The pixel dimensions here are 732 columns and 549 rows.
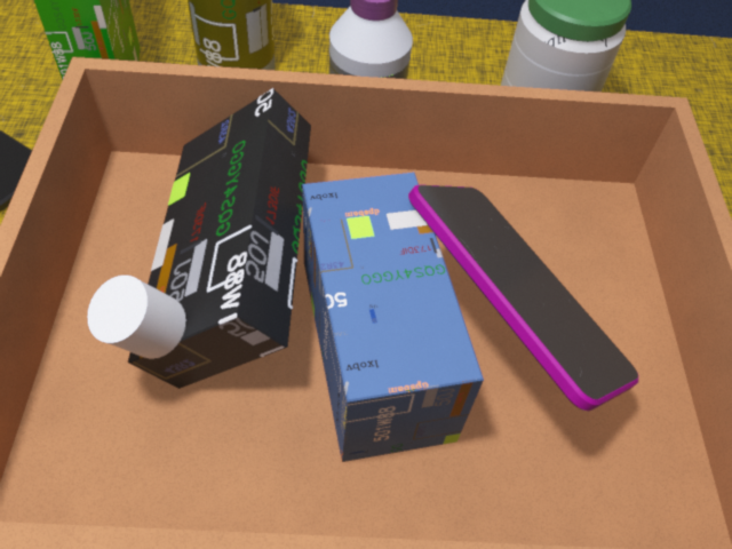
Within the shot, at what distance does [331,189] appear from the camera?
38.9 centimetres

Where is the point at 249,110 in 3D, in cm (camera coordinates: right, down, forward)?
(-7.2, -10.2, 43.4)

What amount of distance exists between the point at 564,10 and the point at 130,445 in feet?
1.211

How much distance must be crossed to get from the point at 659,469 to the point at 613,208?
0.627 feet

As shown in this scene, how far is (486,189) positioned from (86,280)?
276 millimetres

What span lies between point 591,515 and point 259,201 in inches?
9.54

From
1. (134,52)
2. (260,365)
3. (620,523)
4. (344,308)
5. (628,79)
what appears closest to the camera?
(344,308)

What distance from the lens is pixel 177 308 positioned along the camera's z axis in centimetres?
35.0

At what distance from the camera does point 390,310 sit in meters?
0.345

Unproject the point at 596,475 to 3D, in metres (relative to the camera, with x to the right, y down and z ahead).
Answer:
(0.126, 0.109, 0.381)

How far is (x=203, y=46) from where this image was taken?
52.4cm

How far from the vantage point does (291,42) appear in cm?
58.9

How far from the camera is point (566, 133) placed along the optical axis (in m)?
0.475

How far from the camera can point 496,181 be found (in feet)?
1.660

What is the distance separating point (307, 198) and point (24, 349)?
17.3 centimetres

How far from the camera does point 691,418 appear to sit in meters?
0.405

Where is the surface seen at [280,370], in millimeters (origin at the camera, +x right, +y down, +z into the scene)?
(-50, 56, 407)

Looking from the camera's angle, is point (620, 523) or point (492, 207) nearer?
point (620, 523)

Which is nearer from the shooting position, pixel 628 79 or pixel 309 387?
pixel 309 387

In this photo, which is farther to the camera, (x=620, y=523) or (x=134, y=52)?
(x=134, y=52)

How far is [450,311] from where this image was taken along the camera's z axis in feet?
1.136

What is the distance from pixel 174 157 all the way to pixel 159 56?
0.120 metres

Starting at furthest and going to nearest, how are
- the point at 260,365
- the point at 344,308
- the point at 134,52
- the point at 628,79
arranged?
1. the point at 628,79
2. the point at 134,52
3. the point at 260,365
4. the point at 344,308
